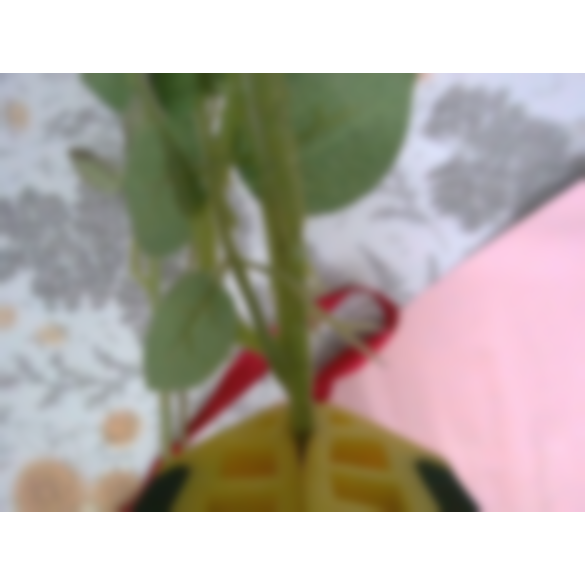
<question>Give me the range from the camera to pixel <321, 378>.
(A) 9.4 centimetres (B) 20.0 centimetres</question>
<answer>B</answer>
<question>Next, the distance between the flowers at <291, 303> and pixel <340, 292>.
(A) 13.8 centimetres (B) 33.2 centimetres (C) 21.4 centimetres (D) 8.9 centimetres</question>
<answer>A</answer>
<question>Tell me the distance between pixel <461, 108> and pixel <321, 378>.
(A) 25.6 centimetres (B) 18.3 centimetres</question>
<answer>B</answer>
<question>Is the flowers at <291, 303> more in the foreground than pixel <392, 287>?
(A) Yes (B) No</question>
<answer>A</answer>
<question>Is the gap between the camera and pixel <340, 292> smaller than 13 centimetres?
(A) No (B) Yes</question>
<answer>A</answer>
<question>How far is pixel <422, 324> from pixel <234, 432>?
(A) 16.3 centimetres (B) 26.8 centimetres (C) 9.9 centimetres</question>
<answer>A</answer>
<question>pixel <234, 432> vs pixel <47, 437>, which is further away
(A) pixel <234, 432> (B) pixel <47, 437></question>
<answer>B</answer>
